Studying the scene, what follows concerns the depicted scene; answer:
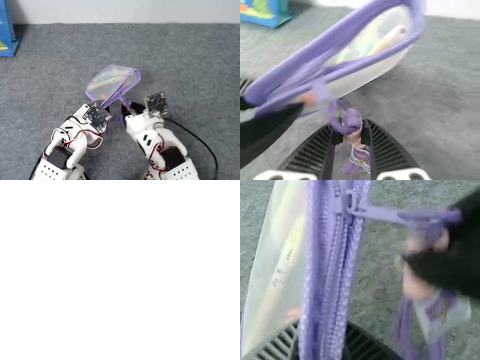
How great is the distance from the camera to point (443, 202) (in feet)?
0.971

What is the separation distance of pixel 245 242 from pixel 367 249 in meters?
0.146

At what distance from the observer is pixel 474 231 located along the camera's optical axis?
0.379ft

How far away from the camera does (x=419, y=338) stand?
0.228m

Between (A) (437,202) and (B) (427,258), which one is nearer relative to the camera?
(B) (427,258)

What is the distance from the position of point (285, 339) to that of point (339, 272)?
0.105ft

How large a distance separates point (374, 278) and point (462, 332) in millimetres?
82

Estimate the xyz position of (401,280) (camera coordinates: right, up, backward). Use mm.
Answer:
(34, -9, -260)

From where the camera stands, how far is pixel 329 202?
93 millimetres

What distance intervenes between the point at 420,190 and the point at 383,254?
0.082 metres

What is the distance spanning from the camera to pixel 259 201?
0.383 meters

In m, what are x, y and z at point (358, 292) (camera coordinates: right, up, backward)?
(-0.001, -0.019, -0.264)

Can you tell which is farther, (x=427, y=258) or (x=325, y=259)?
(x=427, y=258)

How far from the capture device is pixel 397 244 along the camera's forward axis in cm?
28.2

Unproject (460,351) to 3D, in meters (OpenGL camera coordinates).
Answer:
(0.067, -0.055, -0.216)

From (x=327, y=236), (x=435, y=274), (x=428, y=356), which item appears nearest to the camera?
(x=327, y=236)

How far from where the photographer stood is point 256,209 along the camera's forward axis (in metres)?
0.374

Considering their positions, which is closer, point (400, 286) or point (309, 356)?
point (309, 356)

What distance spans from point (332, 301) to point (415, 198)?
234 mm

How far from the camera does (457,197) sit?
295 millimetres

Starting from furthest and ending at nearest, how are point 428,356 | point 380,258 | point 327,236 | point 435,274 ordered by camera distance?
point 380,258 → point 428,356 → point 435,274 → point 327,236

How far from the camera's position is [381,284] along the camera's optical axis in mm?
263

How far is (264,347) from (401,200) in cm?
24.2
